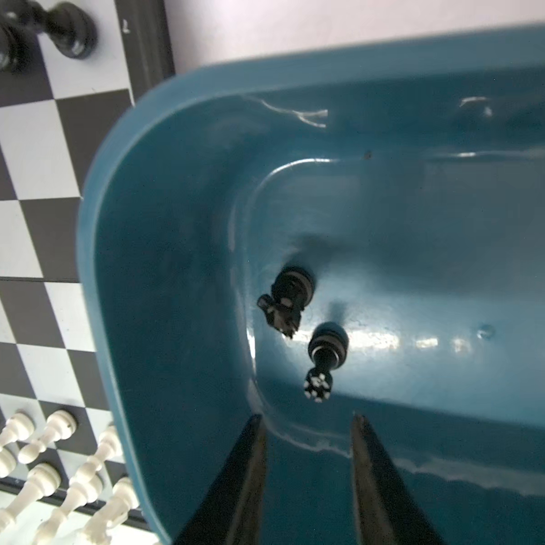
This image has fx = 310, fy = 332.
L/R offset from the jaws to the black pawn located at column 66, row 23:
left: 7.8 cm
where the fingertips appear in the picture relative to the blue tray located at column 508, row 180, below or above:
below
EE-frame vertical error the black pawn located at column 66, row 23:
up: 10.7 cm
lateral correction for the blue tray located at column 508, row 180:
right
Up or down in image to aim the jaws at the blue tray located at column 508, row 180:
up
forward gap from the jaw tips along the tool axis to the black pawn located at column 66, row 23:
6.3 cm
